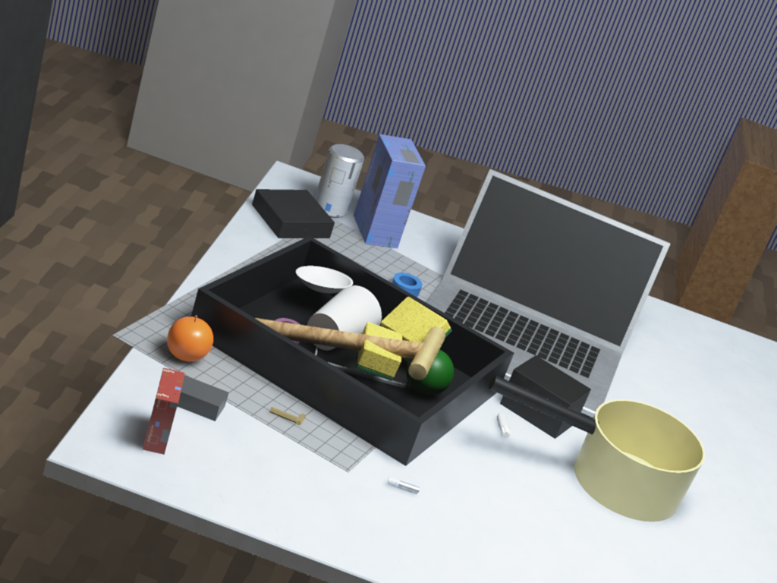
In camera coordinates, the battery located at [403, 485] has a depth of 1.9 m.
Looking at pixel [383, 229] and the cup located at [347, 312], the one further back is pixel [383, 229].
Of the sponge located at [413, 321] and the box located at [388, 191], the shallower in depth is the sponge.
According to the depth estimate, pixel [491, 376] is 2.1 m from the camera.
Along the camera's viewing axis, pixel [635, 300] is 2.4 m out.
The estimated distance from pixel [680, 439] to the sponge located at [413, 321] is 0.4 m.
